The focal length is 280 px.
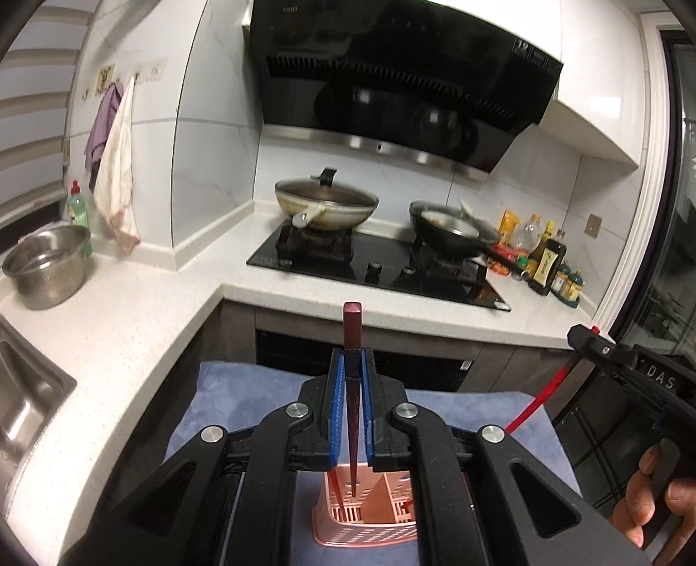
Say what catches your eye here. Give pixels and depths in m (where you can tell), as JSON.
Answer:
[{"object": "steel colander", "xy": [48, 266]}, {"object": "pink slotted utensil basket", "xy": [365, 524]}, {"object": "sink", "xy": [16, 397]}, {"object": "white L-shaped counter", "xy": [138, 307], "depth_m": 0.443}, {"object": "blue cloth", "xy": [243, 397], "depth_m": 0.404}, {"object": "lidded wok", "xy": [327, 202], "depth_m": 0.721}]

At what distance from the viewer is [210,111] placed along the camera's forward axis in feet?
1.81

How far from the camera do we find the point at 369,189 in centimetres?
106.3

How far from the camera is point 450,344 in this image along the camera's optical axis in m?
0.67

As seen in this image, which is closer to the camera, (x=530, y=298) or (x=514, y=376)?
(x=514, y=376)

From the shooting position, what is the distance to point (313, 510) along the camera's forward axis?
10.39 inches

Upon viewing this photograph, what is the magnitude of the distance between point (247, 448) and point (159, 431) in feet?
1.52

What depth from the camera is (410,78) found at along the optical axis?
2.110ft

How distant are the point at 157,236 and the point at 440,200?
101.3 cm

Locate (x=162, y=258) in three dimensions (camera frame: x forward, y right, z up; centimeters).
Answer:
(56.8, -45.2, 5.8)

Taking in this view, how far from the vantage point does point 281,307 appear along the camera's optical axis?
61.5cm

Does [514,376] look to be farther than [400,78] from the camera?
Yes

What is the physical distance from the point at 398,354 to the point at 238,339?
41.6 centimetres

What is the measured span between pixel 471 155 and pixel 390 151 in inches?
12.13

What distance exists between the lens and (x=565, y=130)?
2.390ft

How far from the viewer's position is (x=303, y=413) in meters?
0.08

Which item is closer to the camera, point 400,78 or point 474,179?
point 400,78

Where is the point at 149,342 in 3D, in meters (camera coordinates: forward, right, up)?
(0.378, -0.337, -0.100)
